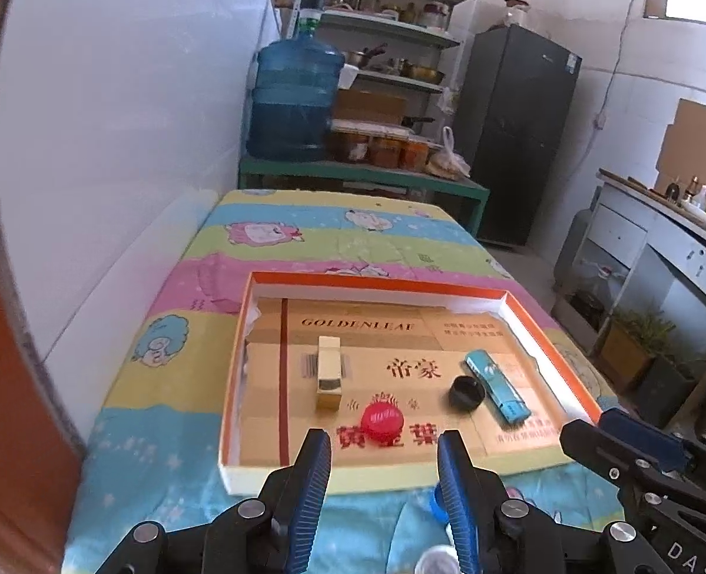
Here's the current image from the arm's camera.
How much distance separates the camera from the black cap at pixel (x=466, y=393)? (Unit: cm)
28.1 cm

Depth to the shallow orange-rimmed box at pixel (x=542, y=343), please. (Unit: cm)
34.0 cm

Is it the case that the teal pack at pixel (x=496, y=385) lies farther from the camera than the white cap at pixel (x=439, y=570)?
yep

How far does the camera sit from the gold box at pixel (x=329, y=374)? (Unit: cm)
26.2 cm

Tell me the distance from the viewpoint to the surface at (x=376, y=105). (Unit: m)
1.125 m

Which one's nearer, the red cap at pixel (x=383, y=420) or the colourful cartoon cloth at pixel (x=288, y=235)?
the red cap

